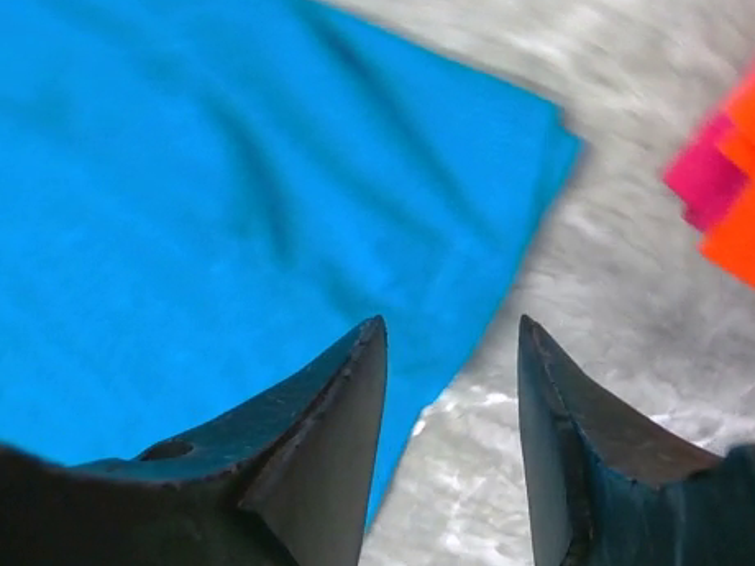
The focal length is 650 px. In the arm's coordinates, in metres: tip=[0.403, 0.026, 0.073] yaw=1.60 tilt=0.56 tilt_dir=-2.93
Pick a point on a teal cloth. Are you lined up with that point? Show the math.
Teal cloth: pixel (199, 171)
Where the gripper would land: (475, 262)
Offset right in the image: about -0.085 m
Offset up in the image: about 0.026 m
Image right, in the arm's axes = (cos(yaw), sin(yaw)) = (cos(1.60), sin(1.60)) = (-0.029, 1.000)
Image up, in the arm's axes = (-sin(yaw), cos(yaw)) = (-1.000, -0.029)
Move = offset right * image right + offset up * image up = -0.085 * (-0.029, 1.000) + 0.026 * (-1.000, -0.029) = (-0.024, -0.086) m
Target = tip + move = (0.403, 0.026) + (-0.024, -0.086) = (0.379, -0.060) m
Length of the move = sqrt((-0.024)^2 + (-0.086)^2) = 0.089 m
Lined up (within 0.02 m)? 0.089 >= 0.02, so no
